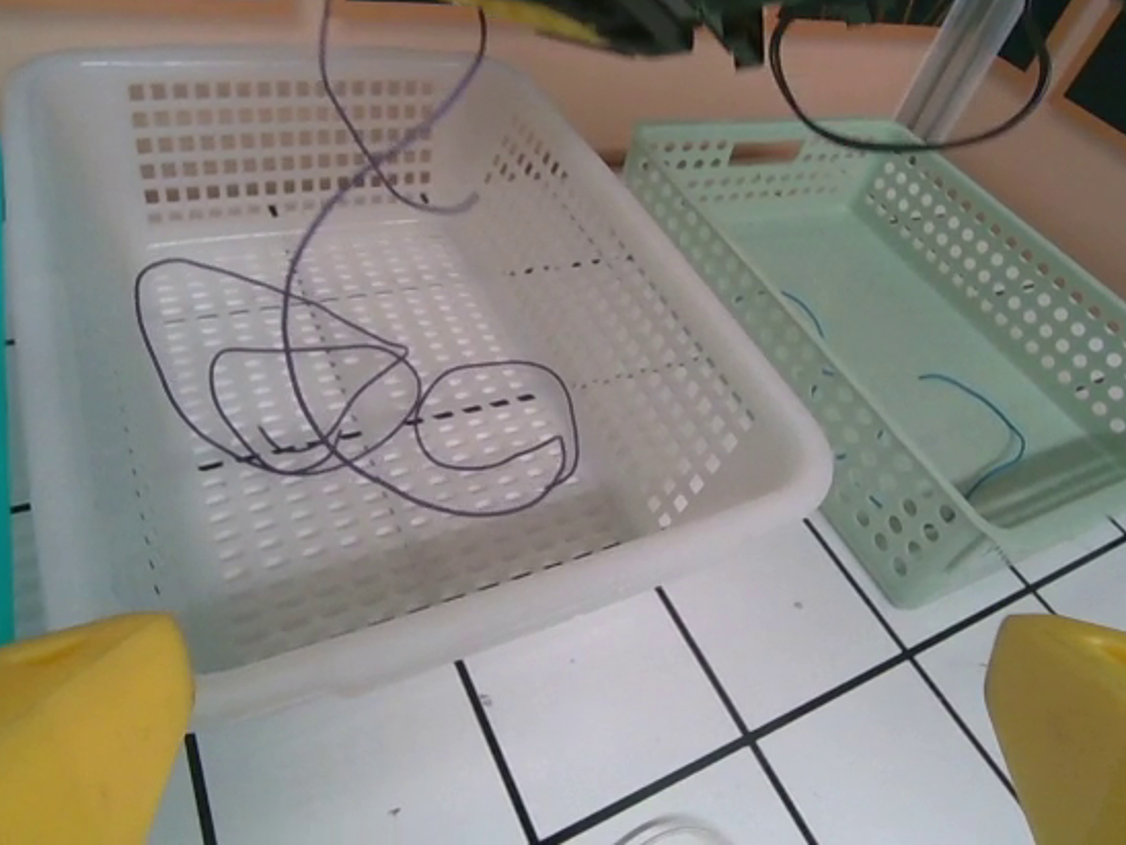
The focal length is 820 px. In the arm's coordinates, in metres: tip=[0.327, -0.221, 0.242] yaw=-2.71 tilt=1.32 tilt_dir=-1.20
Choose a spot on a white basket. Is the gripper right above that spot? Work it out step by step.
White basket: at (309, 586)
Going straight down, the gripper lands: below the picture
Gap right in the picture ≈ -0.059 m
Gap up in the picture ≈ 0.139 m
Picture right, in the arm's axes = (cos(yaw), sin(yaw)) = (cos(-2.71), sin(-2.71)) = (-0.908, -0.418)
Picture up, in the arm's axes = (-sin(yaw), cos(yaw)) = (0.418, -0.908)
Move = gap right * picture right + gap up * picture up = -0.059 * (-0.908, -0.418) + 0.139 * (0.418, -0.908) = (0.112, -0.102) m
Goal = tip + move = (0.327, -0.221) + (0.112, -0.102) = (0.439, -0.323) m
Length of the move = sqrt(0.112^2 + (-0.102)^2) = 0.151 m
Lined up (within 0.02 m)? 0.151 >= 0.02, so no
